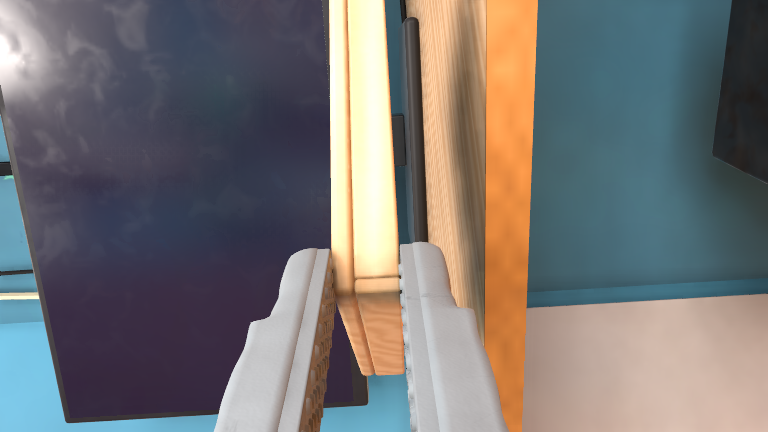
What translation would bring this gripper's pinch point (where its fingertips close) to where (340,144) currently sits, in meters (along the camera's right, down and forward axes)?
(-0.008, -0.036, 0.010)

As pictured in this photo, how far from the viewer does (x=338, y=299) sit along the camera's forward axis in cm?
16.3

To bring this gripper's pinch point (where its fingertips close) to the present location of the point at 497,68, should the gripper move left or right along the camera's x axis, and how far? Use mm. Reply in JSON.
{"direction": "right", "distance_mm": 42}

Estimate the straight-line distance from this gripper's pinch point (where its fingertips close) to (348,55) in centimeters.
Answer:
7.1

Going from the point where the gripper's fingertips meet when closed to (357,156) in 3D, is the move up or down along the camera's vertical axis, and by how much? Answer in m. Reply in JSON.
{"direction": "up", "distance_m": 0.032}

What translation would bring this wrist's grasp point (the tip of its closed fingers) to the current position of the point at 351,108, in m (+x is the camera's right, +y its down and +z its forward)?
(-0.005, -0.047, 0.015)

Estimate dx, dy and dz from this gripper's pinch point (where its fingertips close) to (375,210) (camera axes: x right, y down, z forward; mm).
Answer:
(2, -17, 1)

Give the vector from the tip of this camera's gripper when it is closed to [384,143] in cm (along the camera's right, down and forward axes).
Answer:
(0.5, -3.6, 1.0)

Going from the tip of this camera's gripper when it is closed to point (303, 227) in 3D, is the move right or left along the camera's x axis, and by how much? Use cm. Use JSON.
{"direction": "left", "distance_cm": 7.2}

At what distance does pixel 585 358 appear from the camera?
0.802 meters

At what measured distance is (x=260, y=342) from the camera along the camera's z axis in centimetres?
12.1

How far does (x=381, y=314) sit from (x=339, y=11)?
0.318 ft

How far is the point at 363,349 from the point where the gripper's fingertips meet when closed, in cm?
5.6

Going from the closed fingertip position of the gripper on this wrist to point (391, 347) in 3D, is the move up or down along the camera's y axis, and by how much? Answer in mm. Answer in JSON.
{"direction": "down", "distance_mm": 30}

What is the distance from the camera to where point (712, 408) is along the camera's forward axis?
0.772m

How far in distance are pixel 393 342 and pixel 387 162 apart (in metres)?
0.066

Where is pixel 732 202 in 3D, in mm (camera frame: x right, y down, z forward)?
(457, -18, 815)

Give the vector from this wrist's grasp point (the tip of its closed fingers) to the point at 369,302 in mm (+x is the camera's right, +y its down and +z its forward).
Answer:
(1, 7, -2)

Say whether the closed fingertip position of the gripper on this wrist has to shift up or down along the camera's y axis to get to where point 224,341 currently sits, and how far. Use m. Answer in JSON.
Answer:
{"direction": "down", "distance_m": 0.110}
